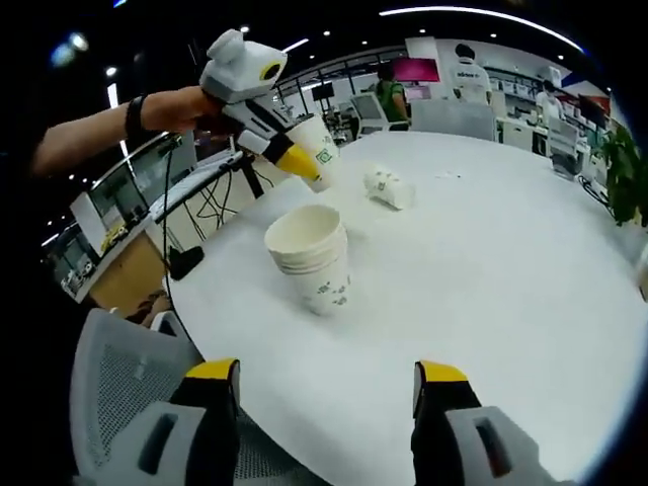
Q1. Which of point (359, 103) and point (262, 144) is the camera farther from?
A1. point (359, 103)

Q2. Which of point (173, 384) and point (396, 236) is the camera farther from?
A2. point (396, 236)

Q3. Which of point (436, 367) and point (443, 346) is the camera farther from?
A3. point (443, 346)

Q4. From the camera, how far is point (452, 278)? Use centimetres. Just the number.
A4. 23.3

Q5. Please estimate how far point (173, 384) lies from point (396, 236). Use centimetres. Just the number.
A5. 38.6

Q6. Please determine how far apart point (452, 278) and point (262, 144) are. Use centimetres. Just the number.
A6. 26.8

